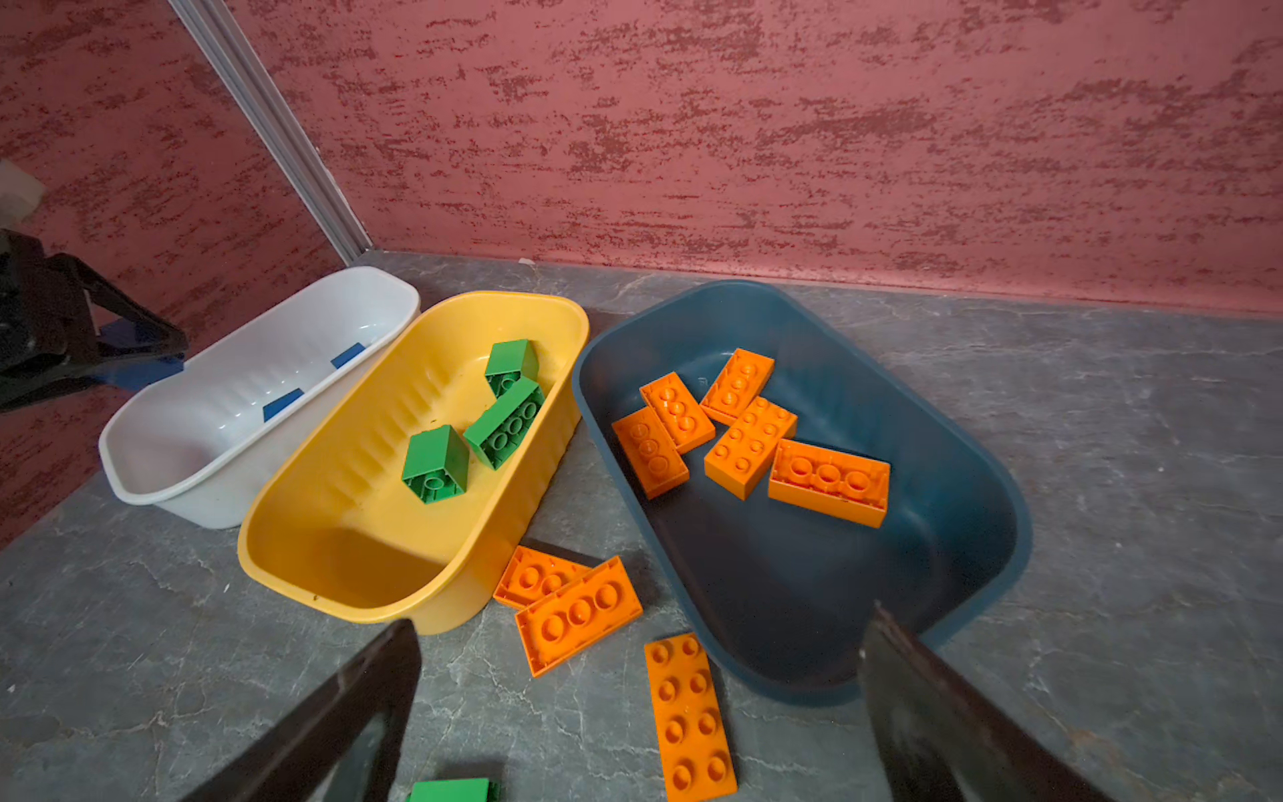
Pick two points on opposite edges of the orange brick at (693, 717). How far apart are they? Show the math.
Actual span ~ 3.1 cm
Opposite edges: (656, 726), (720, 711)
Span in pixels = sqrt((720 - 656)**2 + (726 - 711)**2) = 66 px
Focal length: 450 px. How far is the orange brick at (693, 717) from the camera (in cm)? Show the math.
Depth = focal length * actual span / span in pixels = 450 * 3.1 / 66 = 21.1 cm
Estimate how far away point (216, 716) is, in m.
0.266
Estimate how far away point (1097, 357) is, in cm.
31.9
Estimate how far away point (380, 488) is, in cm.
35.1
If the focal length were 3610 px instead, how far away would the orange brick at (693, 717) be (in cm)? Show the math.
Depth = focal length * actual span / span in pixels = 3610 * 3.1 / 66 = 169.6 cm
